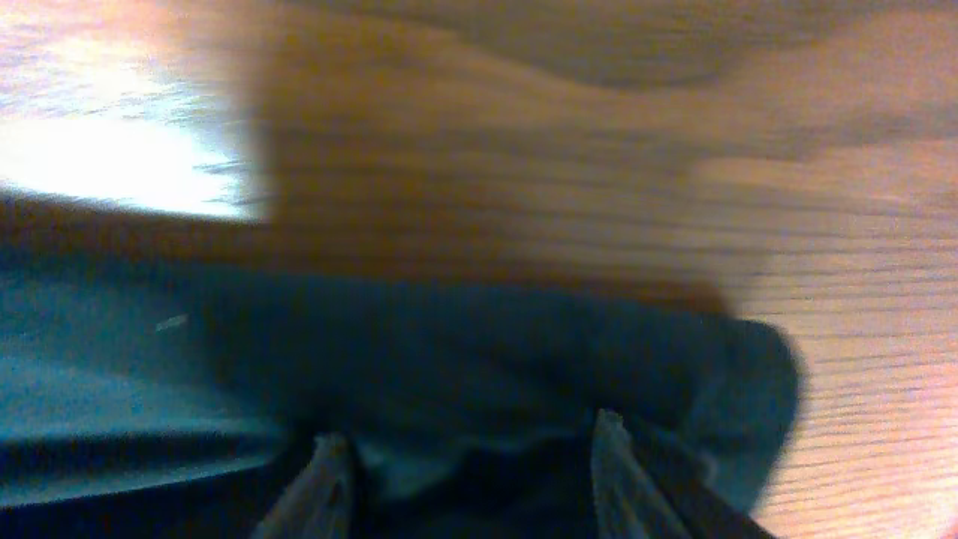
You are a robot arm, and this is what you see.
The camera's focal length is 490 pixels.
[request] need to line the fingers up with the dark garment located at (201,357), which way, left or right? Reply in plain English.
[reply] That's left.
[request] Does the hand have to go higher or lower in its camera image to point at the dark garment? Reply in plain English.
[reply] Move the hand up.
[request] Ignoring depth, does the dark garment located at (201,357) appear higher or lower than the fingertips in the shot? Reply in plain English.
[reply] The dark garment located at (201,357) is higher in the shot.
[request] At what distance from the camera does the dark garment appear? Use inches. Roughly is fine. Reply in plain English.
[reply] It's roughly 3 inches from the lens.
